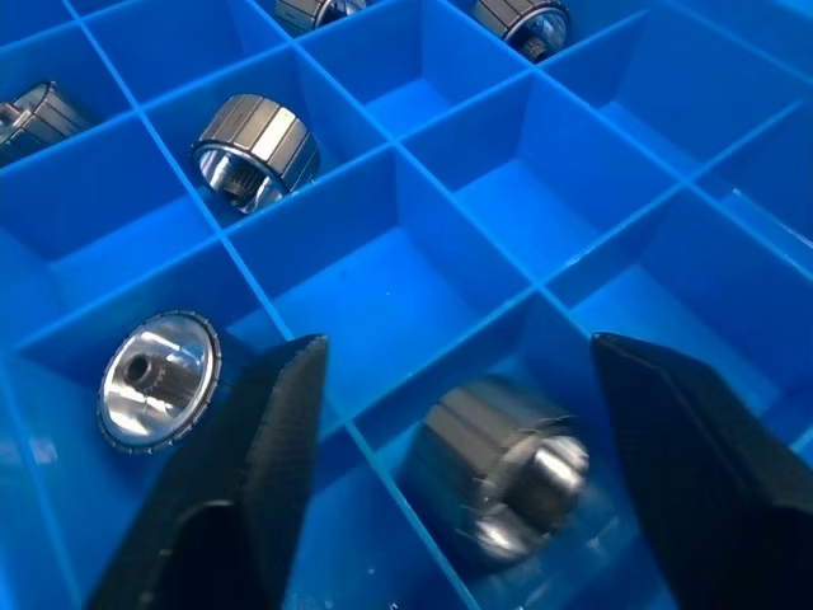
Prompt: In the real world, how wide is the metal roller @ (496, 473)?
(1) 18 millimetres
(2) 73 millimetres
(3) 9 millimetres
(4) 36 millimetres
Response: (4) 36 millimetres

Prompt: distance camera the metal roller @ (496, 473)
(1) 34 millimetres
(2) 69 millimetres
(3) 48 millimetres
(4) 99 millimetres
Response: (4) 99 millimetres

